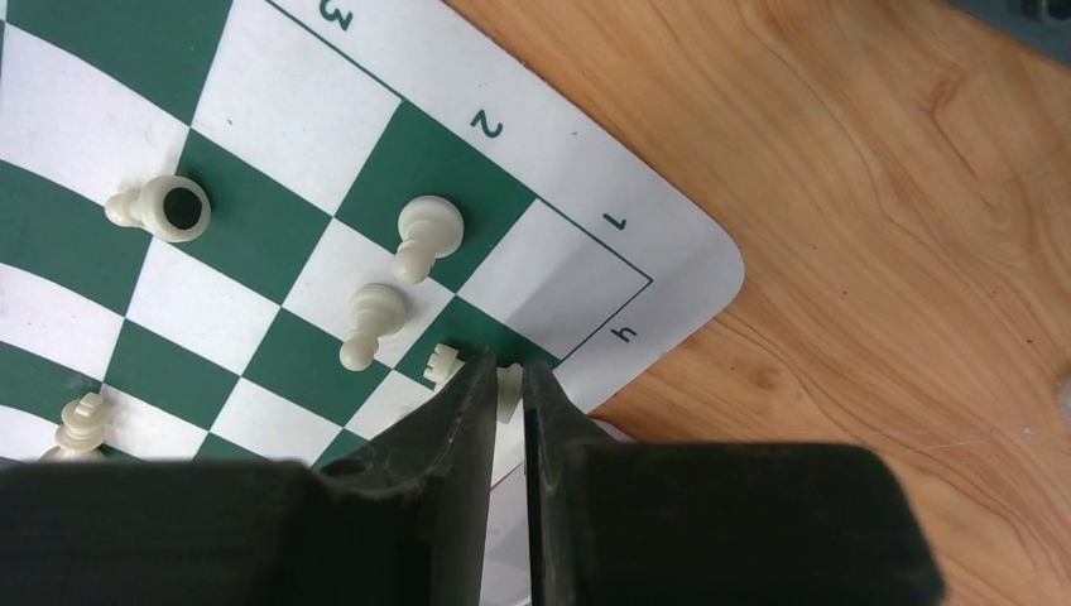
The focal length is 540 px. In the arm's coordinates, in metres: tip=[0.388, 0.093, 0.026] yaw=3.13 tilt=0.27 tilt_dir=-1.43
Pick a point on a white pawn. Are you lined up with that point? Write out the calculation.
White pawn: pixel (430, 220)
Spot straight below the gripper: (511, 343)
Error right in the picture ≈ -0.017 m
Error up in the picture ≈ 0.043 m
Picture right, in the arm's axes = (cos(yaw), sin(yaw)) = (cos(3.13), sin(3.13)) = (-1.000, 0.012)
Picture up, in the arm's axes = (-sin(yaw), cos(yaw)) = (-0.012, -1.000)
Move = error right * picture right + error up * picture up = -0.017 * (-1.000, 0.012) + 0.043 * (-0.012, -1.000) = (0.016, -0.043) m
Target = tip + move = (0.388, 0.093) + (0.016, -0.043) = (0.404, 0.050) m
Length of the move = sqrt(0.016^2 + (-0.043)^2) = 0.046 m
Lined up (within 0.02 m)? 0.046 >= 0.02, so no
